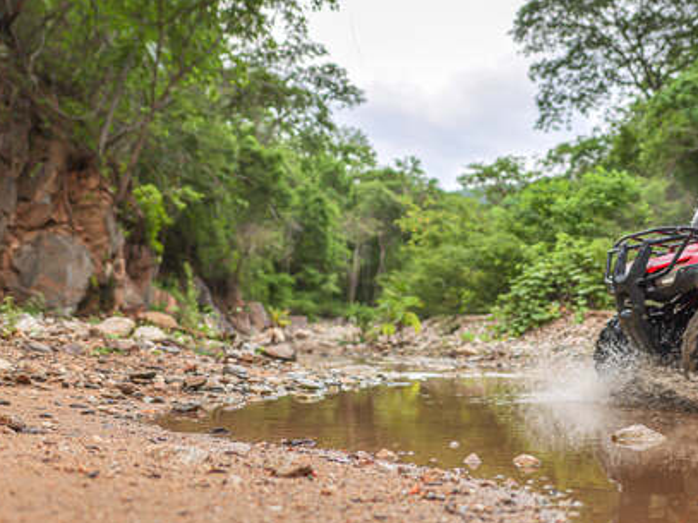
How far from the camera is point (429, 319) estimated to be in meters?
13.0

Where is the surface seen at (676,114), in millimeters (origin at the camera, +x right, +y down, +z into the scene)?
(8354, -3764, 13421)

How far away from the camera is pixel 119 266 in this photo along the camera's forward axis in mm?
12989

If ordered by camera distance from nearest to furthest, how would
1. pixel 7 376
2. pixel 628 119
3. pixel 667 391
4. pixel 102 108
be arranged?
pixel 667 391
pixel 7 376
pixel 102 108
pixel 628 119

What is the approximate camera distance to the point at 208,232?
18.3 metres

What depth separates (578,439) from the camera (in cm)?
270

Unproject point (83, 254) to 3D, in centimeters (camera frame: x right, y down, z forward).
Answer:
(-493, -13, 1163)

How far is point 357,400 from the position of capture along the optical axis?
14.7 feet

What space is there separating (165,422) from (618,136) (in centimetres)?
1772

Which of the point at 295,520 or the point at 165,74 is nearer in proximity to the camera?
the point at 295,520

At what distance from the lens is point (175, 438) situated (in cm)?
288

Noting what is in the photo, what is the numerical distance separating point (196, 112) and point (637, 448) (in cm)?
1266

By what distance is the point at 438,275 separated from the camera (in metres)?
12.8

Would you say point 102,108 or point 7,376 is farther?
point 102,108

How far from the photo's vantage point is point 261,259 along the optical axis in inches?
867

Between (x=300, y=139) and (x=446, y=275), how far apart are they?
8607 millimetres

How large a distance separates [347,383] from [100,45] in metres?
8.81

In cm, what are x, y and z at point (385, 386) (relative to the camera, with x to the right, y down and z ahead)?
(37, 119, 541)

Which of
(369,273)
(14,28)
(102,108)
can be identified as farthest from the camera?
(369,273)

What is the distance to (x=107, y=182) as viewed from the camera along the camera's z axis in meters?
12.7

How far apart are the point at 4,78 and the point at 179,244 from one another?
8.85m

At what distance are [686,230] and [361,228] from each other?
35239 millimetres

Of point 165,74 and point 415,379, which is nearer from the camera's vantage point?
point 415,379
